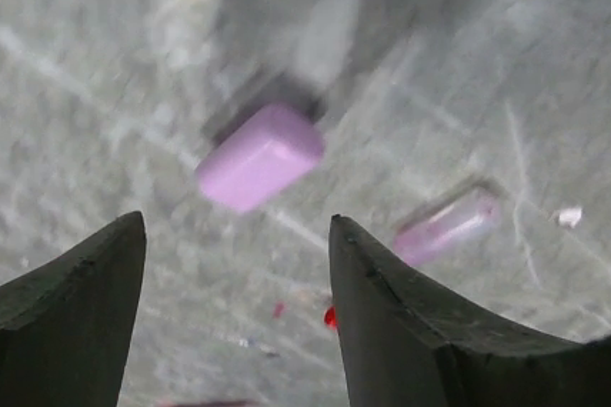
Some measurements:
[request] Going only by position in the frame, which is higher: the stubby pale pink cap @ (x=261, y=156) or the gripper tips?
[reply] the stubby pale pink cap @ (x=261, y=156)
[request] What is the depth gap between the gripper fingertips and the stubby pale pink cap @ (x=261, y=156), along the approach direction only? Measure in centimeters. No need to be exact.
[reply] 2
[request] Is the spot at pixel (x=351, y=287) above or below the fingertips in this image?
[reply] below
